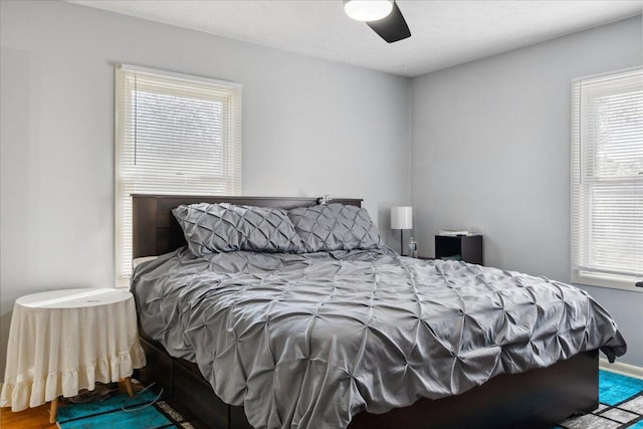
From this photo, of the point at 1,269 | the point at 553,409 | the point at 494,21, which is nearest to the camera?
the point at 553,409

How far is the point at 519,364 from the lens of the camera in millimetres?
2045

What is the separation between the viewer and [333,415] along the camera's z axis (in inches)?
56.9

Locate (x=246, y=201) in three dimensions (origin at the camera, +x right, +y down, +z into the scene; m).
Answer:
(-0.58, -0.10, 3.78)

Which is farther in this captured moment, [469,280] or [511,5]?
[511,5]

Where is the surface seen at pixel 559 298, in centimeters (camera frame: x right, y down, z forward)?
(116, 41, 239)

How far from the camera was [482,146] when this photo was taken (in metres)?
4.41

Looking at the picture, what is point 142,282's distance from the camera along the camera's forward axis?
2980 millimetres

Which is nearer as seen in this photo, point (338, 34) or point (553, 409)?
point (553, 409)

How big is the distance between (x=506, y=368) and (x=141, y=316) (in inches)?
80.2

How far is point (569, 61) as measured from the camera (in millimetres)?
3756

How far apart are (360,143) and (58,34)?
8.67 feet

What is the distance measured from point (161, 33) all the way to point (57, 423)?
2608 millimetres

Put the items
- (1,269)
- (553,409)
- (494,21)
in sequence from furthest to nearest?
1. (494,21)
2. (1,269)
3. (553,409)

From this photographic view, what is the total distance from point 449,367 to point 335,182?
9.57ft

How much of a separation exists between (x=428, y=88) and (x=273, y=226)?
8.19 ft

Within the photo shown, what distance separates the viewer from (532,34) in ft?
12.3

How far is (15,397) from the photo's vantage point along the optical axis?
2.46m

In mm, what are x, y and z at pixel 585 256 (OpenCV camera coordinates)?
(1969, 315, 3662)

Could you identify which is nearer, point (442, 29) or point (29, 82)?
point (29, 82)

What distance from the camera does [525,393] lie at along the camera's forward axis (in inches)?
86.7

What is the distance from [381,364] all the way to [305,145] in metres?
2.97

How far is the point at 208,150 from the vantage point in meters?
3.79
